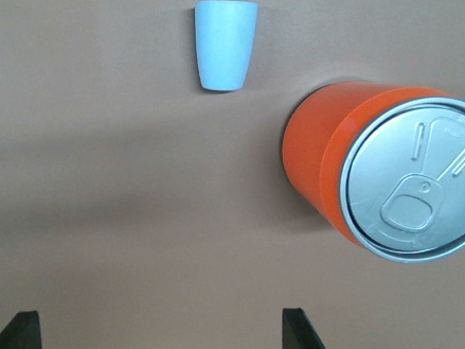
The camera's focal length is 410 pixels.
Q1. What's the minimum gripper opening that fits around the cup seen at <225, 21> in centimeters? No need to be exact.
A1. 7

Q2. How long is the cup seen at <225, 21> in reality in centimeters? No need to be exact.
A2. 11

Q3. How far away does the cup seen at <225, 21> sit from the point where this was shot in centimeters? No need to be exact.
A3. 48

